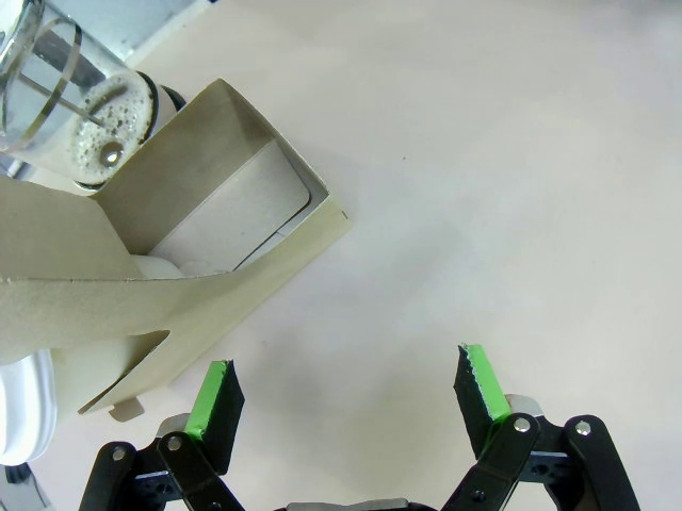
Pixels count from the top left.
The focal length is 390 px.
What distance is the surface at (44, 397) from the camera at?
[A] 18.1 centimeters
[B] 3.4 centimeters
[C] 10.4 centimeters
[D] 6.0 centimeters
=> [C] 10.4 centimeters
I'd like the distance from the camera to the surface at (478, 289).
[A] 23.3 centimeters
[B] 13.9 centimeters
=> [A] 23.3 centimeters
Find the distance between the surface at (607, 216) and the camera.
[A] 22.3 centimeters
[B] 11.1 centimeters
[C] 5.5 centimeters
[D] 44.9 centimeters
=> [A] 22.3 centimeters
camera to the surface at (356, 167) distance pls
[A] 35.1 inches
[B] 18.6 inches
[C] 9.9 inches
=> [C] 9.9 inches
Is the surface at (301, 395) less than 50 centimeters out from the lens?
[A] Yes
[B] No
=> [A] Yes
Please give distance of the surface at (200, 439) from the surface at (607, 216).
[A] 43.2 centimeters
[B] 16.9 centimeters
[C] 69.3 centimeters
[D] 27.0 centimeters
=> [D] 27.0 centimeters
